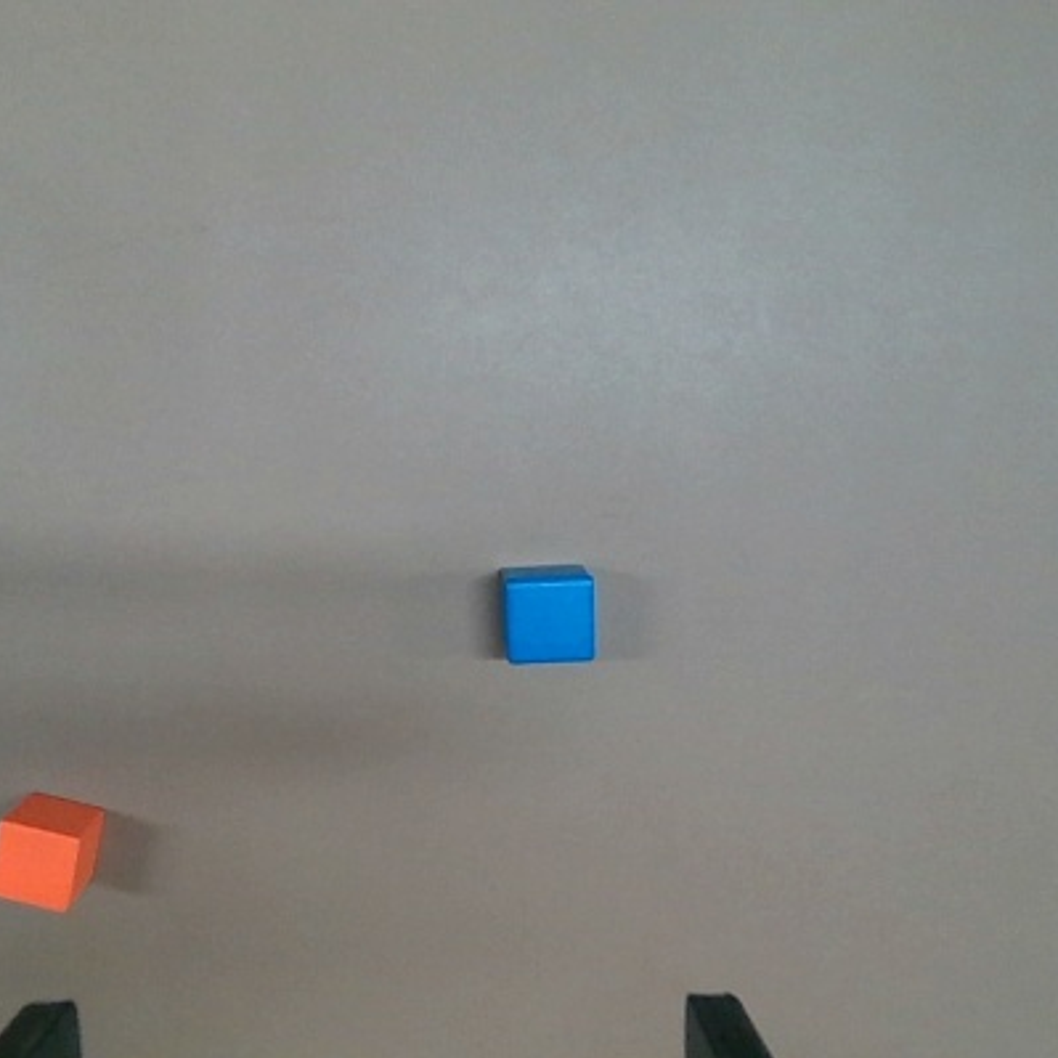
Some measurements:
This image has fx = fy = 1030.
**the blue cube at (547, 611), width
[A] 0.098 m
[B] 0.058 m**
B

**How far apart are the orange cube at (46, 855) and the blue cube at (547, 611) in real space, point to point?
[A] 0.156 m
[B] 0.227 m
[C] 0.331 m**
C

